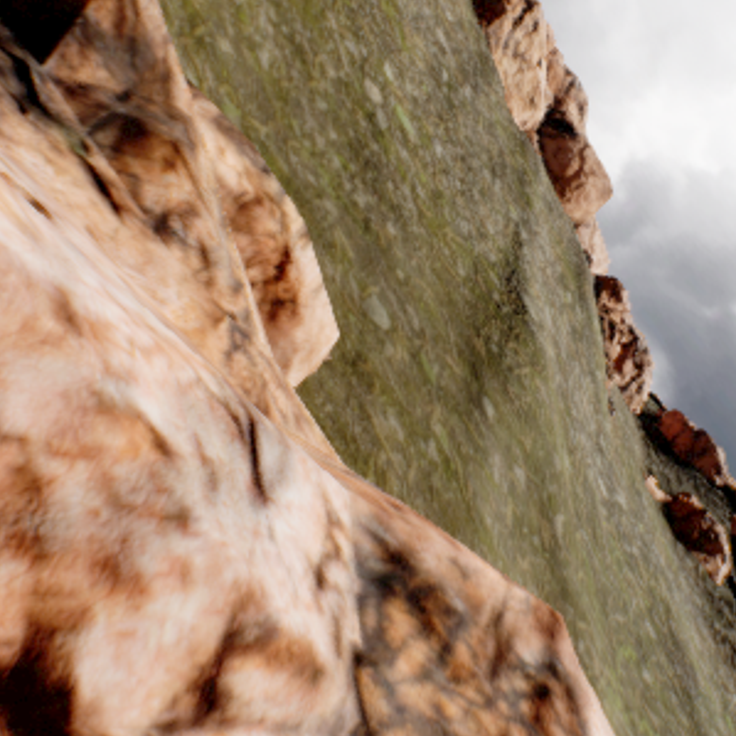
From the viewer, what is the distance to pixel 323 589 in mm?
5975

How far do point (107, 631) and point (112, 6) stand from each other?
11312 millimetres

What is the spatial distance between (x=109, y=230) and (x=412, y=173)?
24.5m

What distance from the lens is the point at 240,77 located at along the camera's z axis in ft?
76.9

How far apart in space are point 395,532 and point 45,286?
451 cm

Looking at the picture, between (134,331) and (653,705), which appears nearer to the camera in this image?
(134,331)

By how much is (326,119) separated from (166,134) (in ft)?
54.5

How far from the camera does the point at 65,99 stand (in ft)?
38.7

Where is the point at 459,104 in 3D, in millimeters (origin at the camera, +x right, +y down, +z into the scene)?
(5381, -15574, 44688)

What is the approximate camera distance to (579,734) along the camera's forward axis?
24.2ft

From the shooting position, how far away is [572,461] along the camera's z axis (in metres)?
37.4

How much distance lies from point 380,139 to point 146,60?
761 inches

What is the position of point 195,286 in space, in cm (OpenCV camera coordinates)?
(-232, -121, 1168)

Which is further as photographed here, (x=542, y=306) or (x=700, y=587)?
(x=700, y=587)

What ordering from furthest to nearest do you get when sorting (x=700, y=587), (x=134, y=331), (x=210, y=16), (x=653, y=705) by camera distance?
(x=700, y=587) → (x=653, y=705) → (x=210, y=16) → (x=134, y=331)

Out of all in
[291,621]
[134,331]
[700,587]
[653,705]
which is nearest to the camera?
[134,331]

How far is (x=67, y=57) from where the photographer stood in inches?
478

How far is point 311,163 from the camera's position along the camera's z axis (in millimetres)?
25681

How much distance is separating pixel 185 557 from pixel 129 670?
572mm

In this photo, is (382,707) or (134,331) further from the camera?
(382,707)

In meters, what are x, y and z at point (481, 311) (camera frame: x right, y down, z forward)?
(4.94, -2.50, 33.33)

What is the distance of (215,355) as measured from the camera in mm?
10885

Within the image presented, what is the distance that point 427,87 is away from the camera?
132 ft
